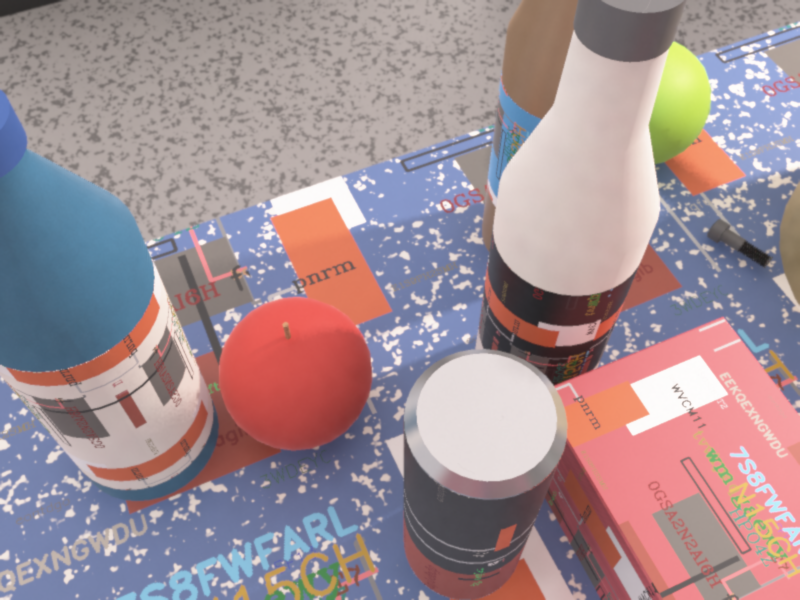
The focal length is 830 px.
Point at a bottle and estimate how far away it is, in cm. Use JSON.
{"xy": [580, 195], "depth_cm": 28.0}
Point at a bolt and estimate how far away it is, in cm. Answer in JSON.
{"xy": [737, 242], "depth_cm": 46.0}
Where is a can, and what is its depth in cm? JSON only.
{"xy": [477, 468], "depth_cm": 25.5}
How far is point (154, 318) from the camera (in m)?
0.304
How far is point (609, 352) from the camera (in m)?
0.432
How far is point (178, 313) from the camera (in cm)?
44.6
